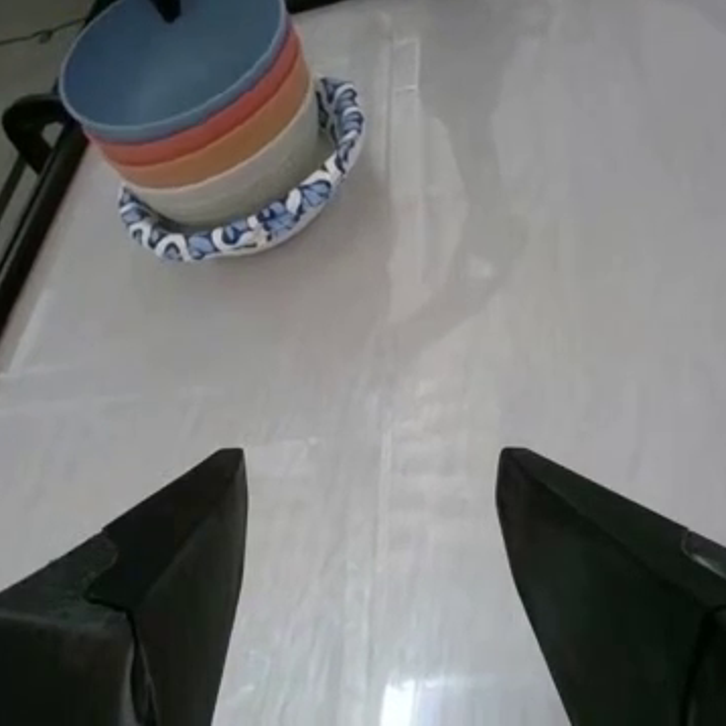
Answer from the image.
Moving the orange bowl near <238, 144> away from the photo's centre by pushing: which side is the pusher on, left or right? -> right
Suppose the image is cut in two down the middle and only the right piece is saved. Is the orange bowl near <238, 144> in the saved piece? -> no
